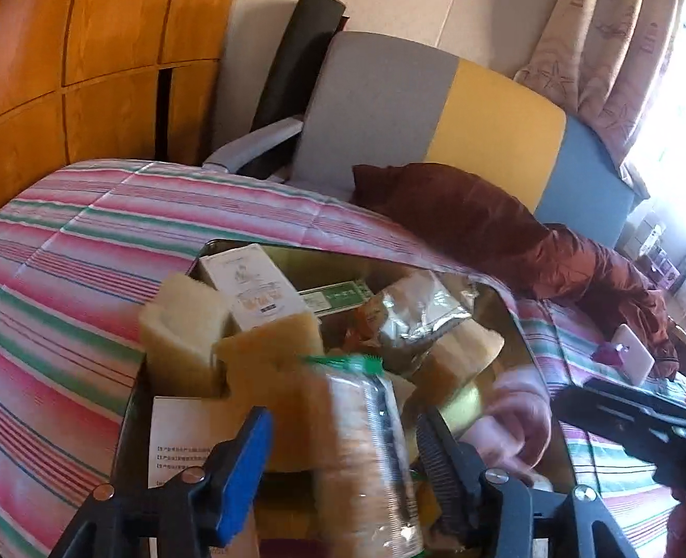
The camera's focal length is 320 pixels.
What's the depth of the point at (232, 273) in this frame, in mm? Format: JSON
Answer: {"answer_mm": 223}
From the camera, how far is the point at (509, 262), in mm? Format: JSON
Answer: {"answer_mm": 367}
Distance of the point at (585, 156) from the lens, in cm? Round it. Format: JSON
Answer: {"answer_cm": 75}
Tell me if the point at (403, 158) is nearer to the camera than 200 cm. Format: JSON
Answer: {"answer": true}
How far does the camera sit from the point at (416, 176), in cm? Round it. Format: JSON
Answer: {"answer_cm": 51}
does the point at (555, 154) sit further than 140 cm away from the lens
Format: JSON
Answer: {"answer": false}
